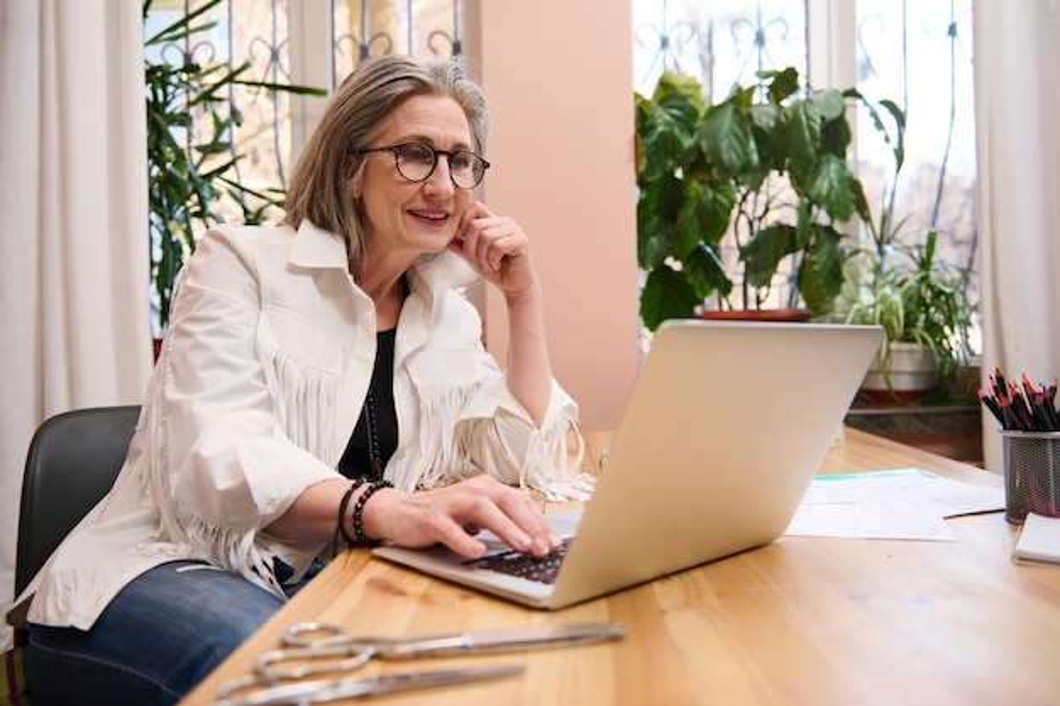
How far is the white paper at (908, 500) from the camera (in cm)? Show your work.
Endpoints: (799, 505), (1003, 505)
Physical size ≈ 23.4 cm
Size in pixels = 1003 − 799 = 204 px
Focal length ≈ 920 px
Depth = focal length × physical size ÷ size in pixels = 920 × 23.4 ÷ 204 = 105.5 cm
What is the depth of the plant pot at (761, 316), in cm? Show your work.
Endpoints: (696, 315), (813, 314)
Physical size ≈ 24.8 cm
Size in pixels = √((813 − 696)² + (315 − 314)²) = 117 px
Depth = focal length × physical size ÷ size in pixels = 920 × 24.8 ÷ 117 = 195.0 cm
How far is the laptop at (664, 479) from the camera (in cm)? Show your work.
Endpoints: (375, 552), (883, 333)
Physical size ≈ 42.4 cm
Size in pixels = √((883 − 375)² + (552 − 333)²) = 553 px
Depth = focal length × physical size ÷ size in pixels = 920 × 42.4 ÷ 553 = 70.5 cm
